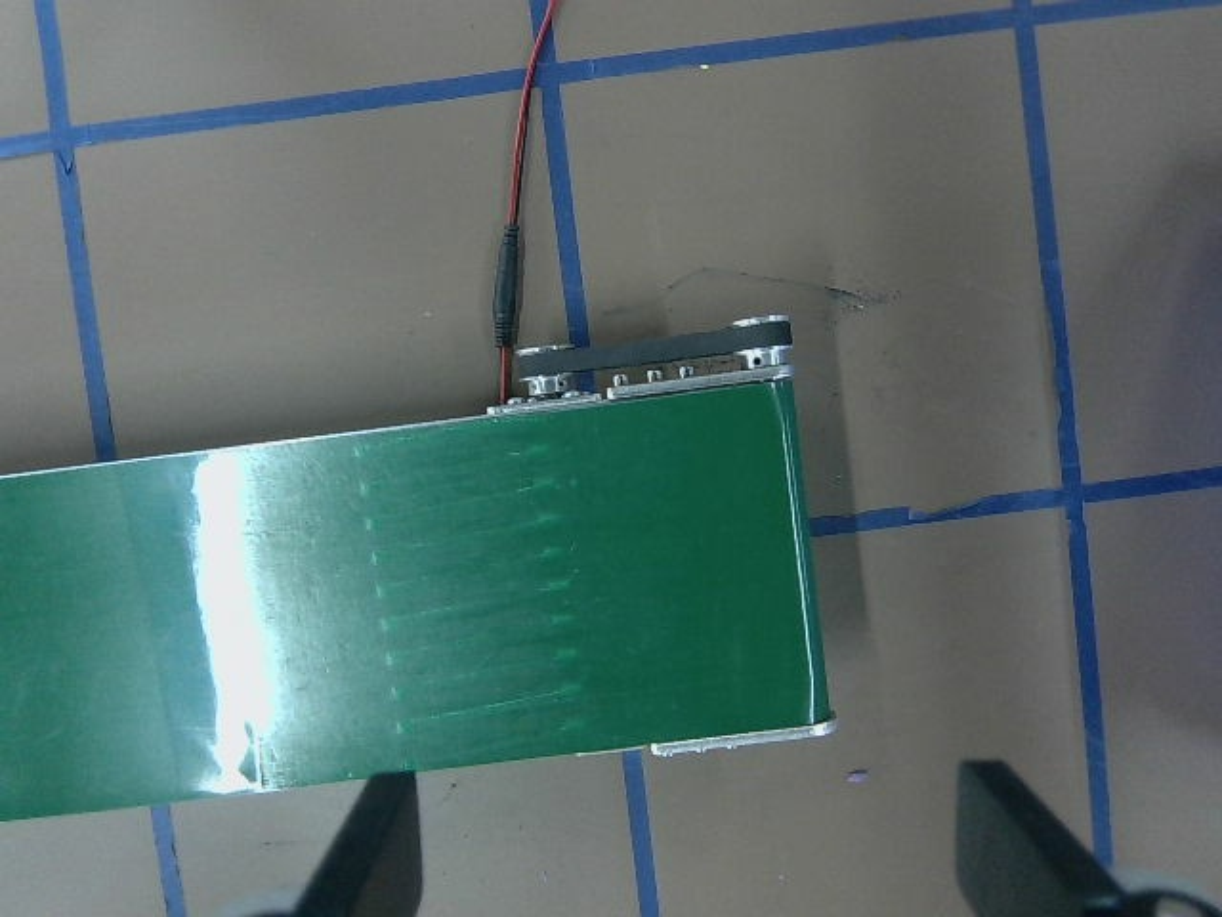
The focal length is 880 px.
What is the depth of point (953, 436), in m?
0.447
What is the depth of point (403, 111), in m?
0.436
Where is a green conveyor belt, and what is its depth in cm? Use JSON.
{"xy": [531, 583], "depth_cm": 38.4}
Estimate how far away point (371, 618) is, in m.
0.385
